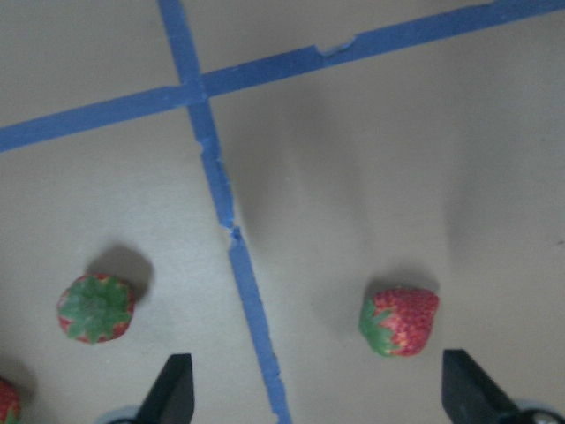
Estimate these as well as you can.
what depth is the spot at [120, 302] at
0.178 m

distance from the spot at [68, 146] to the spot at [3, 251]?
0.063 m

What depth would a depth sensor at the camera report for the spot at [72, 278]?
0.198 m

What's the depth to the spot at [3, 251]?
0.193 m

Distance of the spot at [158, 173] relative to the spot at [72, 278]?
0.069 m

How far off is the spot at [526, 196] from whoever took this picture?
0.189 m

